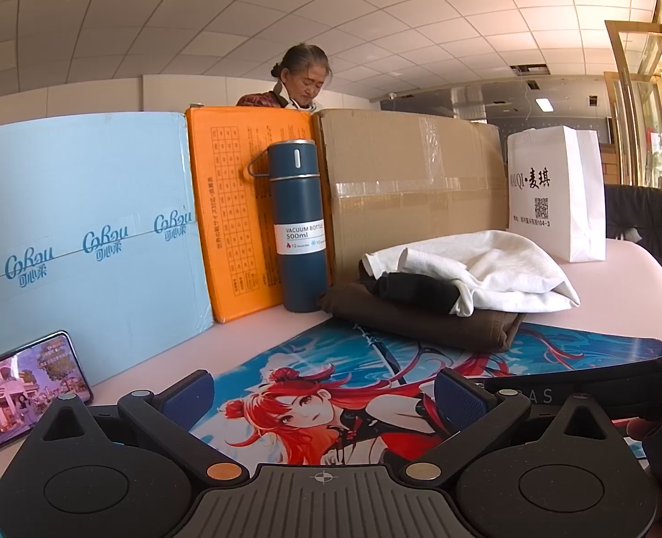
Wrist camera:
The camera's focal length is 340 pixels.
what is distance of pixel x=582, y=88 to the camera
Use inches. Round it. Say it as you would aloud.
One hundred forty-eight inches
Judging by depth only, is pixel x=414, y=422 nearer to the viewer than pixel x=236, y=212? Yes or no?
Yes
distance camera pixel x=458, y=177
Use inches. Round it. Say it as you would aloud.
Twenty-four inches
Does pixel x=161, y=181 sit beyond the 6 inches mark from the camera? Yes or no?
Yes
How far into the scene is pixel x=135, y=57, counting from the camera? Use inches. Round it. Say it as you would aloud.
One hundred seven inches
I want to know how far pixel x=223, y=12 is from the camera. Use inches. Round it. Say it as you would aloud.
Ninety-three inches
